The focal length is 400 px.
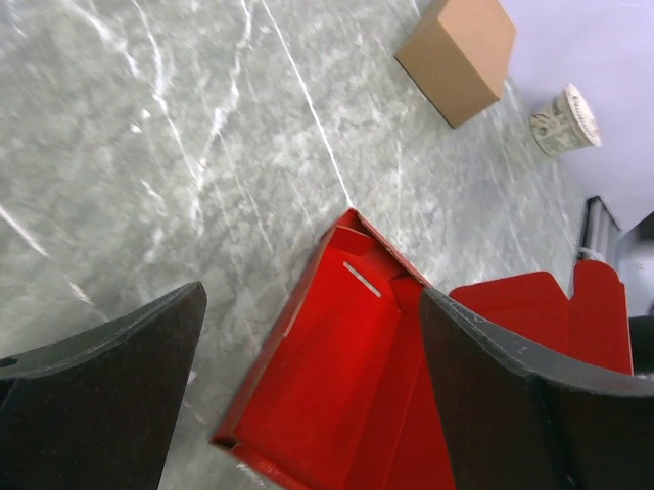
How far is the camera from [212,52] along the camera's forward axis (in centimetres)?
23.9

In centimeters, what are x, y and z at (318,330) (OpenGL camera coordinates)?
(-0.4, -4.6, -22.3)

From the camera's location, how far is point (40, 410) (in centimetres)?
6.6

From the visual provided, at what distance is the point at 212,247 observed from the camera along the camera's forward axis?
0.20 metres

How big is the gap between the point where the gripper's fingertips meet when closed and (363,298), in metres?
0.11

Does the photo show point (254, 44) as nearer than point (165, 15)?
No

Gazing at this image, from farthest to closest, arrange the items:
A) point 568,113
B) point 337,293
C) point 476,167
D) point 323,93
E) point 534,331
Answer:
point 568,113
point 476,167
point 323,93
point 337,293
point 534,331

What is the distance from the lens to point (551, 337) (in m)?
0.19

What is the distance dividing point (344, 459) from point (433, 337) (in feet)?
0.39

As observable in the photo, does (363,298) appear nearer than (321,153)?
Yes

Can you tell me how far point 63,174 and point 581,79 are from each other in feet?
2.13

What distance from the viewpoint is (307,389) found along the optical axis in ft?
0.68

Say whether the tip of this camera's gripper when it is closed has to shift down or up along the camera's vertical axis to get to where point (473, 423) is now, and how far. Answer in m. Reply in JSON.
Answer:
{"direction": "down", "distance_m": 0.024}

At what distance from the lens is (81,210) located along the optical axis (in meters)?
0.17

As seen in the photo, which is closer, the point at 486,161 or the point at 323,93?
the point at 323,93

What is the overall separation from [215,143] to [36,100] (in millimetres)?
81

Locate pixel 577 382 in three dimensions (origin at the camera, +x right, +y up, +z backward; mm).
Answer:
(41, -22, -64)

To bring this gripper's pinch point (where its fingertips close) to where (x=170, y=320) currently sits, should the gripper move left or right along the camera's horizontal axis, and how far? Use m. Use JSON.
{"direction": "left", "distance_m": 0.041}

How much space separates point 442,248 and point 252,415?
20.6 cm

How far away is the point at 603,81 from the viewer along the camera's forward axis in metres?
0.55

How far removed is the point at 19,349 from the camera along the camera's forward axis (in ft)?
0.47

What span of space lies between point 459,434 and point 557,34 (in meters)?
0.63

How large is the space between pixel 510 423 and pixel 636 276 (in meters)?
0.74

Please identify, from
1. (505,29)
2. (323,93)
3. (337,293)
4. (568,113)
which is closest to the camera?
(337,293)

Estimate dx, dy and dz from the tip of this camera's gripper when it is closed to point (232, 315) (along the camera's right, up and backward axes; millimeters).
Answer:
(-40, -16, -47)

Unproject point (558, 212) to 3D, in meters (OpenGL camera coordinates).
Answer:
(0.301, 0.045, -0.513)

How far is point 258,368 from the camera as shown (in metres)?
0.19
